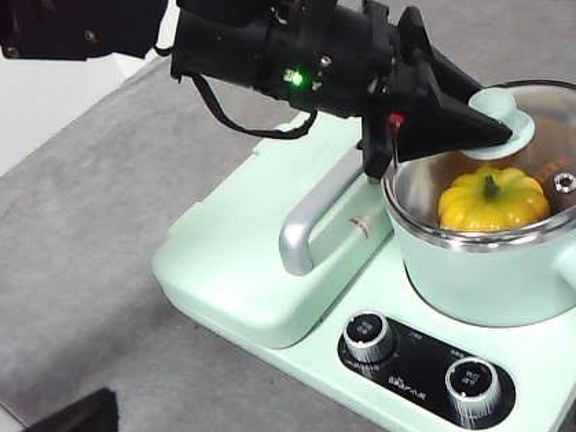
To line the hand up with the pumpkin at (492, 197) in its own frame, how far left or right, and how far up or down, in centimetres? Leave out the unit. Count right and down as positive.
[+10.6, +4.8]

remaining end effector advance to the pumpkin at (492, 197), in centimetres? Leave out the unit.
32.5

